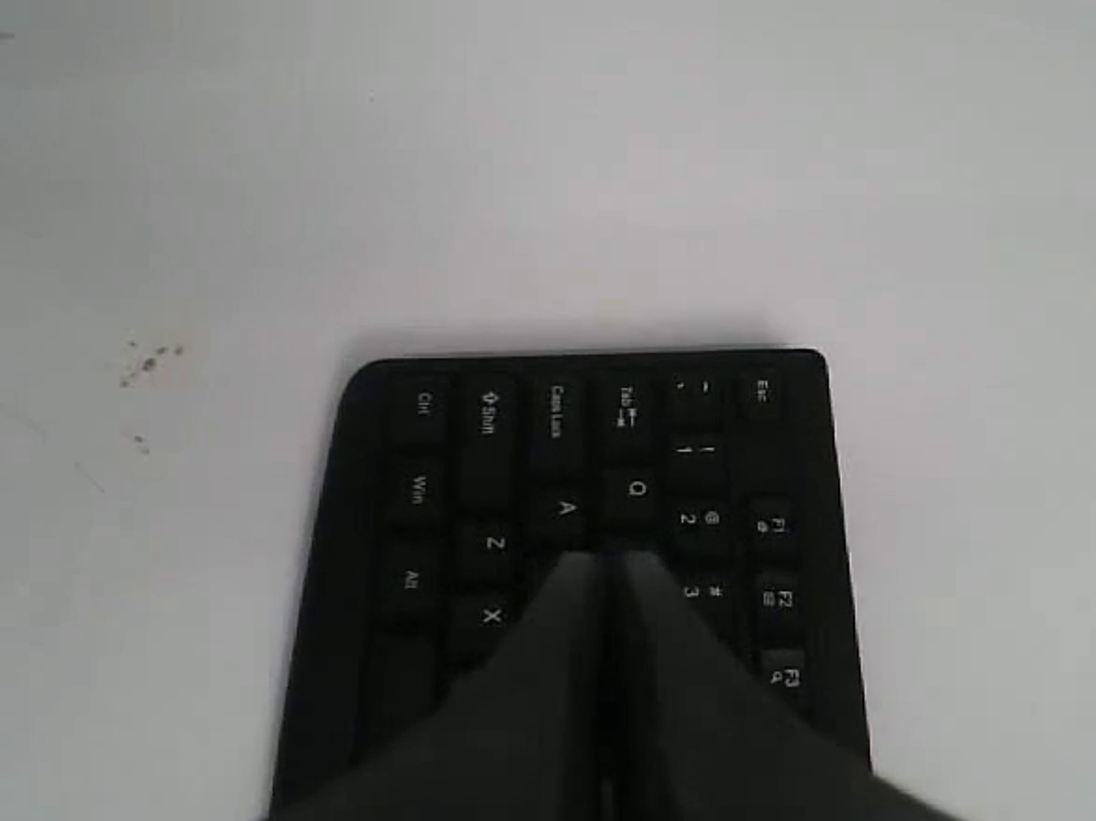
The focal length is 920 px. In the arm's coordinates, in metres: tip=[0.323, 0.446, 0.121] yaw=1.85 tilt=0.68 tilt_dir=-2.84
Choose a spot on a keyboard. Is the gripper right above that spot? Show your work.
Keyboard: at (475, 467)
Going straight down, the gripper lands at: (599, 694)
Error right in the picture ~ -0.034 m
Error up in the picture ~ 0.058 m
Picture right, in the arm's axes = (cos(yaw), sin(yaw)) = (cos(1.85), sin(1.85)) = (-0.276, 0.961)
Picture up, in the arm's axes = (-sin(yaw), cos(yaw)) = (-0.961, -0.276)
Move = error right * picture right + error up * picture up = -0.034 * (-0.276, 0.961) + 0.058 * (-0.961, -0.276) = (-0.046, -0.049) m
New position = tip + move = (0.323, 0.446) + (-0.046, -0.049) = (0.277, 0.397) m
Distance to move = sqrt((-0.046)**2 + (-0.049)**2) = 0.067 m
Lined up (within 0.02 m)? 0.067 >= 0.02, so no
